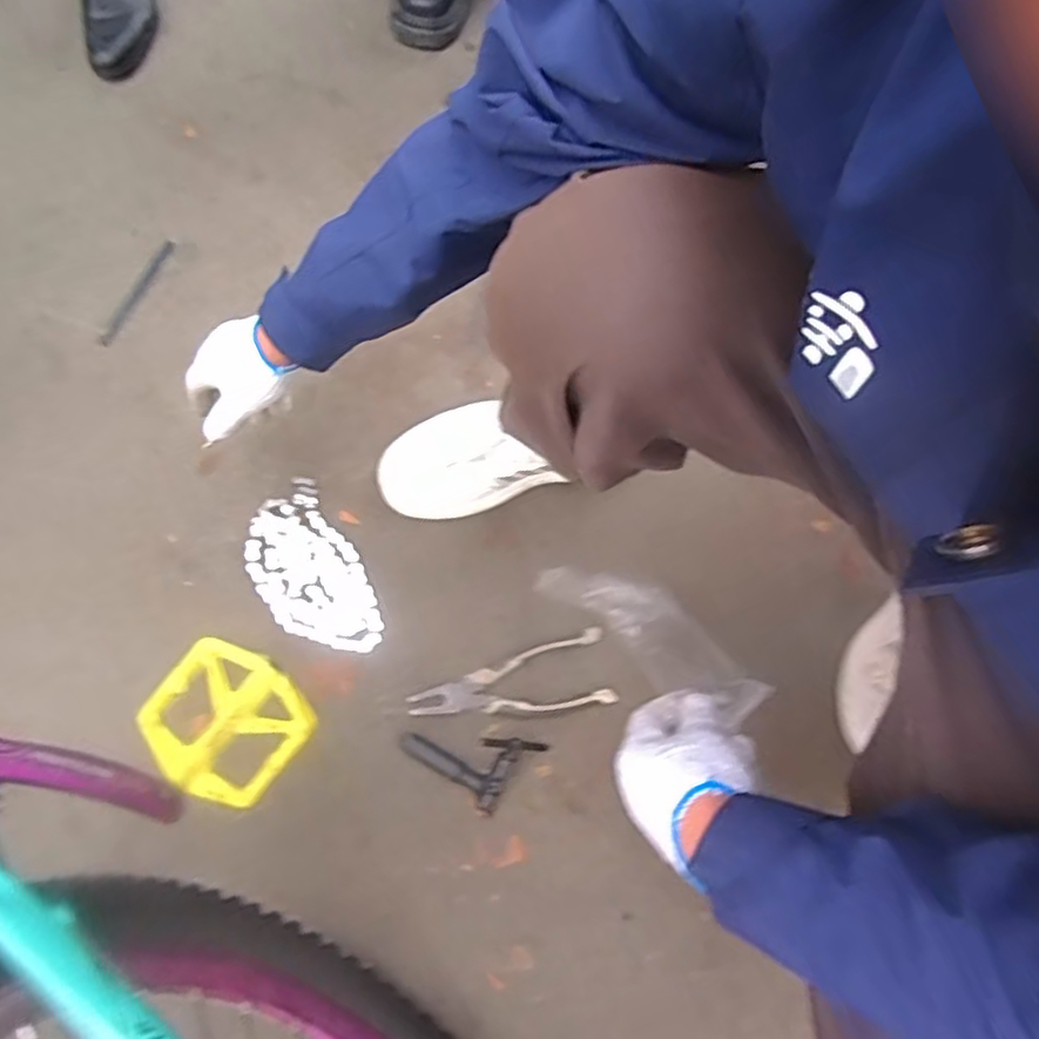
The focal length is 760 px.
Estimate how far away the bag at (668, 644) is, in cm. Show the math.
Edges: (560, 567), (746, 720)
Actual size across the view ≈ 19.5 cm
Size in pixels = √((746 - 560)² + (720 - 567)²) = 241 px
Depth = focal length × actual size / size in pixels = 760 × 19.5 / 241 = 61.5 cm
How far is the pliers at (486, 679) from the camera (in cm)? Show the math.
Edges: (406, 704), (616, 695)
Actual size across the view ≈ 20.4 cm
Size in pixels = √((616 - 406)² + (704 - 695)²) = 210 px
Depth = focal length × actual size / size in pixels = 760 × 20.4 / 210 = 73.8 cm
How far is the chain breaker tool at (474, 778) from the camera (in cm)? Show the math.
Edges: (399, 747), (549, 747)
Actual size across the view ≈ 13.8 cm
Size in pixels = 549 - 399 = 150 px
Depth = focal length × actual size / size in pixels = 760 × 13.8 / 150 = 69.9 cm
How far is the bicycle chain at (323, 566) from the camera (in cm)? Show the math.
Edges: (269, 498), (366, 655)
Actual size across the view ≈ 18.9 cm
Size in pixels = √((366 - 269)² + (655 - 498)²) = 185 px
Depth = focal length × actual size / size in pixels = 760 × 18.9 / 185 = 77.6 cm
